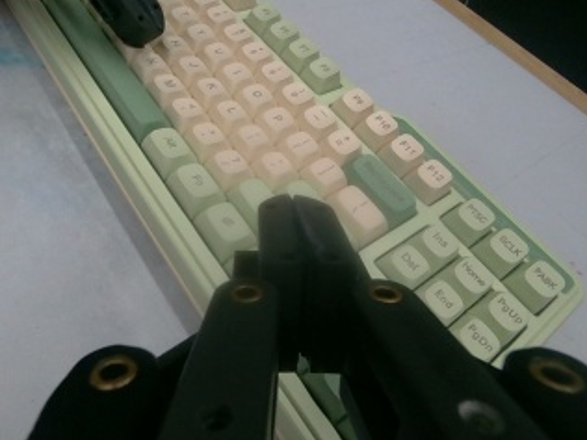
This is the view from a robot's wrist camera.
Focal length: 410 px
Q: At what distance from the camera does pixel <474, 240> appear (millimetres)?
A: I'd say 191mm.
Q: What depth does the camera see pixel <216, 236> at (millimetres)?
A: Looks like 156mm.
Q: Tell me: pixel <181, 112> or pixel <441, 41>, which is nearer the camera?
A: It's pixel <181, 112>.
